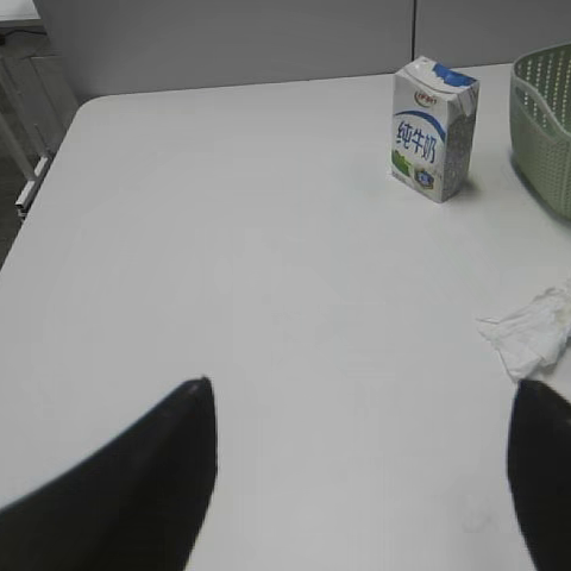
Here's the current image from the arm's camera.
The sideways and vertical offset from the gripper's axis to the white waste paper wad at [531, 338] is 119 mm to the right and 114 mm down.
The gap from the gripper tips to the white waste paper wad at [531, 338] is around 299 mm.
